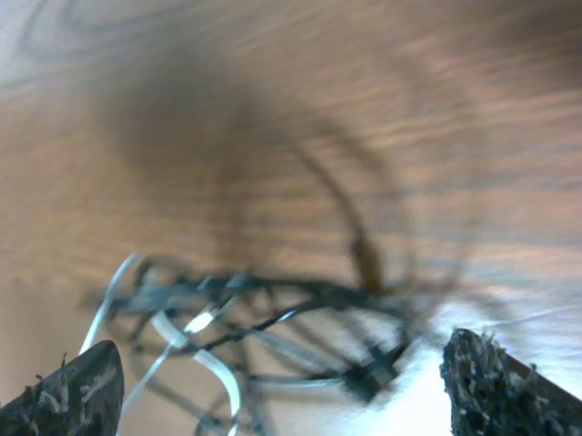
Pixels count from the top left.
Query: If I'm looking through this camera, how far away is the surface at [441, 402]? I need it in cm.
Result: 21.9 centimeters
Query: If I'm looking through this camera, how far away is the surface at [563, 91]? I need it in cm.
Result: 18.7 centimeters
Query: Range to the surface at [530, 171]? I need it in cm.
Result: 19.5 centimeters
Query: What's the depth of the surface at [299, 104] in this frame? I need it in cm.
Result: 25.9 centimeters
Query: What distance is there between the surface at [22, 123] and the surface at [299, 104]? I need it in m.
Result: 0.350 meters
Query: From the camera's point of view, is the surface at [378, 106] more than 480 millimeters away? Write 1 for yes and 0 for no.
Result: 0
